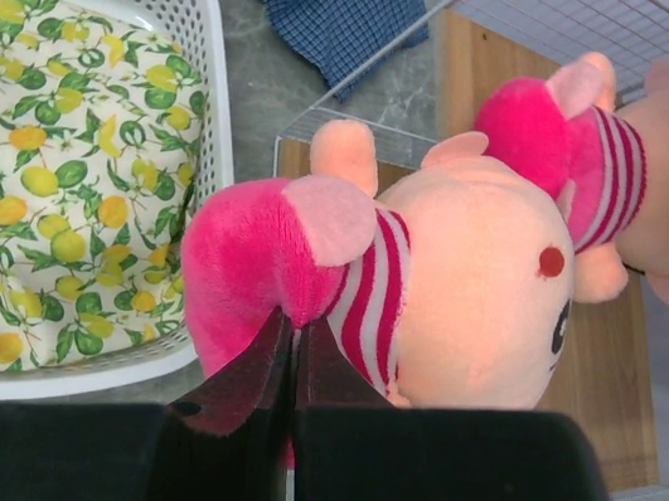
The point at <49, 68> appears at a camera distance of 364 millimeters.
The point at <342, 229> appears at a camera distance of 134 millimeters.
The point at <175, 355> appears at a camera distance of 348 millimeters.
